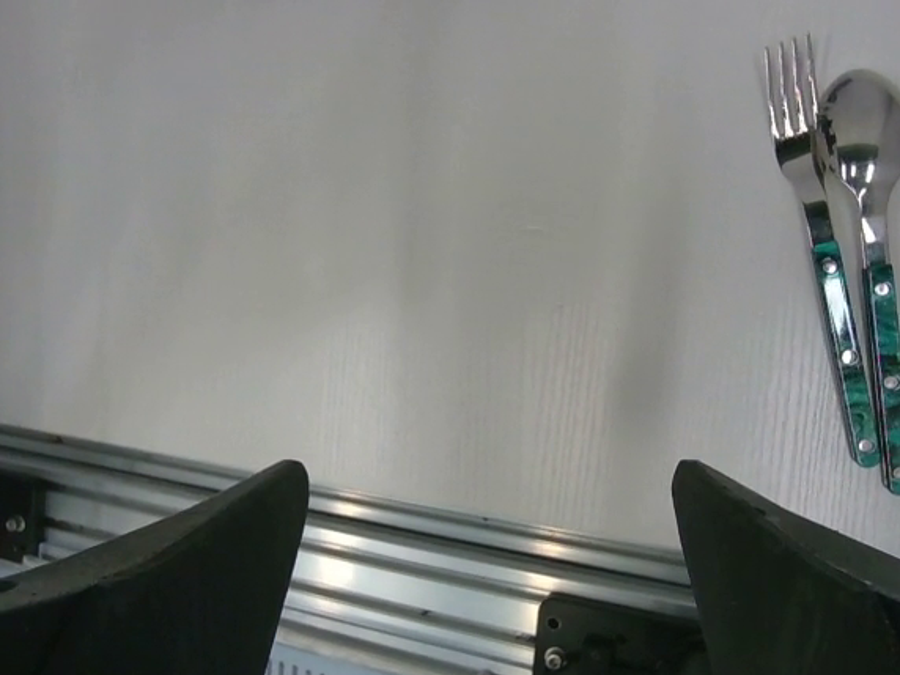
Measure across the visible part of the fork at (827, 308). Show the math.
Physical size ≈ 21.4 cm
Opposite edges: (783, 42), (853, 457)
Apparent size = sqrt((853 - 783)^2 + (457 - 42)^2) = 421 px
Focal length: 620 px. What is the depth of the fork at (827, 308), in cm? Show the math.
Distance from the camera = focal length * physical size / apparent size = 620 * 21.4 / 421 = 31.5 cm
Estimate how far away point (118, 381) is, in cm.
45.3
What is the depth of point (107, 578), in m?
0.08
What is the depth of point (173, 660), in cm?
8.8
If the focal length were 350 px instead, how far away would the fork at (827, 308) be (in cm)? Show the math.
Distance from the camera = focal length * physical size / apparent size = 350 * 21.4 / 421 = 17.8 cm
